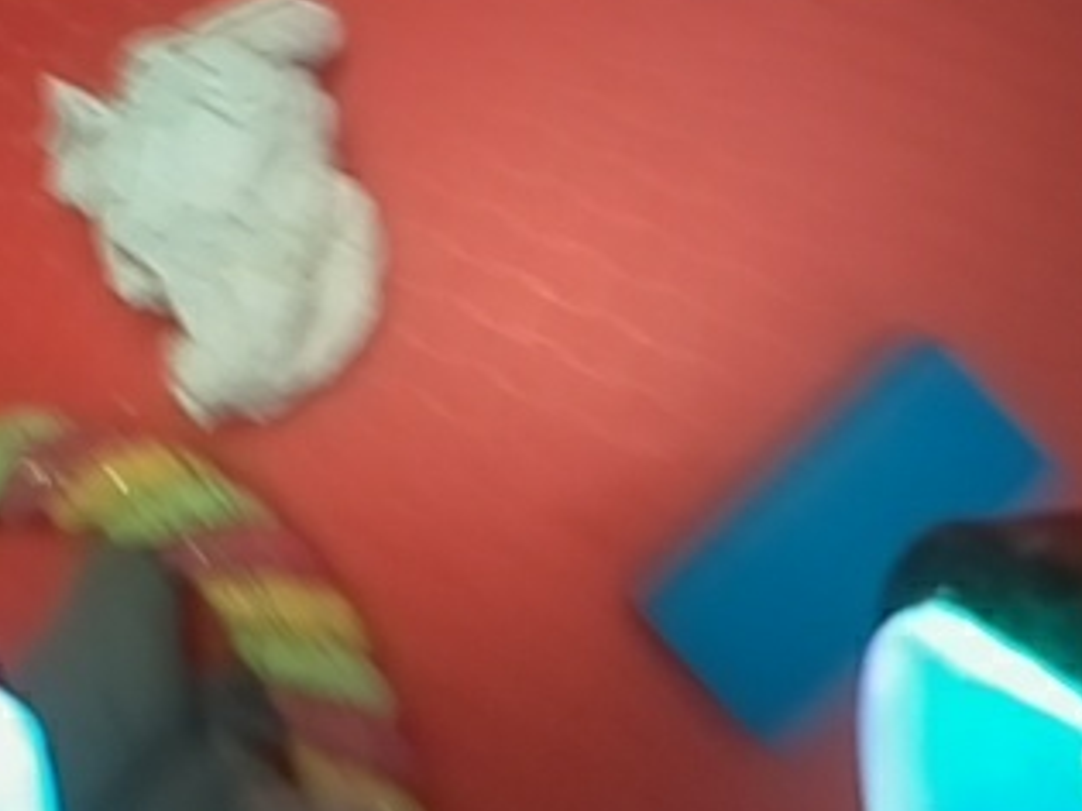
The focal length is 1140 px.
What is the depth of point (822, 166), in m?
0.187
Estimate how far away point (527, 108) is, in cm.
19.1
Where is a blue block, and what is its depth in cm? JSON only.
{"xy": [832, 524], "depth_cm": 16.9}
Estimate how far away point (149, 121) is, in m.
0.182
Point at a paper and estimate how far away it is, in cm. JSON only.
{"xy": [218, 194], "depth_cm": 17.9}
